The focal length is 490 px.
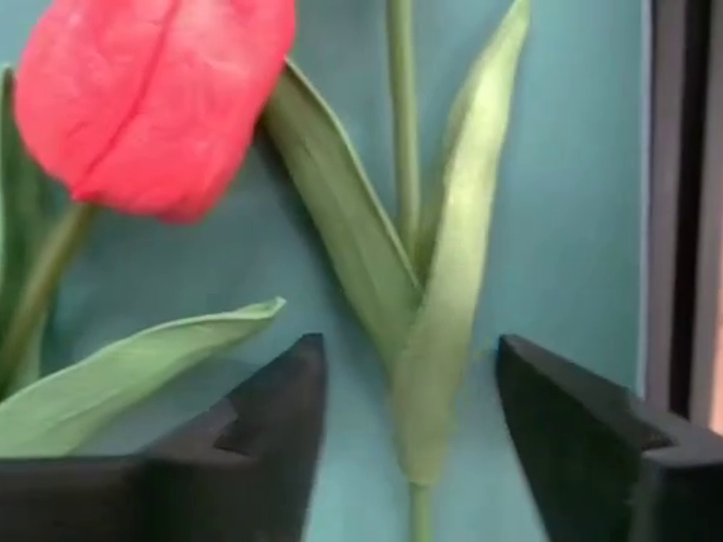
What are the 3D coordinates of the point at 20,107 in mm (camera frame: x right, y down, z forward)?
(-51, -24, 74)

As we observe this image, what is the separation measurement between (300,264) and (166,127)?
1.55 inches

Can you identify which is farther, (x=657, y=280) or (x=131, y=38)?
(x=657, y=280)

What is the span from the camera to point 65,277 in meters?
0.098

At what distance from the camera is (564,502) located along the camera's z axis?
0.076 m

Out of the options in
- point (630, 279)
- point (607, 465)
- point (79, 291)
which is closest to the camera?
point (607, 465)

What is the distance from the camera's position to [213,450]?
5.8 cm

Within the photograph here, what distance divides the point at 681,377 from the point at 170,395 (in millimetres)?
130

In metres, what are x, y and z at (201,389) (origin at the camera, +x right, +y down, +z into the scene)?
(-0.034, 0.025, 0.105)

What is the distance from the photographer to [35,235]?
3.67 inches

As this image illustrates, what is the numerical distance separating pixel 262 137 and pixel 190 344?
0.042m

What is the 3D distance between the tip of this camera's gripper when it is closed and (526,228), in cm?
3.7

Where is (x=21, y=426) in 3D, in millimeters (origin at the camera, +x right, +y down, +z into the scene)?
(-58, 27, 85)

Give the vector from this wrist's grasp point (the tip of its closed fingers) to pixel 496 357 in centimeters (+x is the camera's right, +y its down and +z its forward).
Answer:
(1.9, 0.2, 0.7)

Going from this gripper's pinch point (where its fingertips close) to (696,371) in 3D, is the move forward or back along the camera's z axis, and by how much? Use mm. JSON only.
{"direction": "forward", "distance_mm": 22}

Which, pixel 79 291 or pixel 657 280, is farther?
pixel 657 280

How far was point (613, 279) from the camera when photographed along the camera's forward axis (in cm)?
12.0

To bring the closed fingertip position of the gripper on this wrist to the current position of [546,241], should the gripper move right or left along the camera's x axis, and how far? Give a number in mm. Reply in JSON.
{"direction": "right", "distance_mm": 29}

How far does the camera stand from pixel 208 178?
77 millimetres

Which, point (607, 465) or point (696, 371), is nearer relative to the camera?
point (607, 465)

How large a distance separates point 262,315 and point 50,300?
4.0 centimetres

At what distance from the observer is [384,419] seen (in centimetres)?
11.5

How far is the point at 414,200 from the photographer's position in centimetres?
10.1

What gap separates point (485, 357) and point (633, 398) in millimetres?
44

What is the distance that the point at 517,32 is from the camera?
101 mm

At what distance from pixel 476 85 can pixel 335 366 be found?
0.067 m

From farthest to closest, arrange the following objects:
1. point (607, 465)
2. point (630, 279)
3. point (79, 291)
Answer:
point (630, 279) > point (79, 291) > point (607, 465)
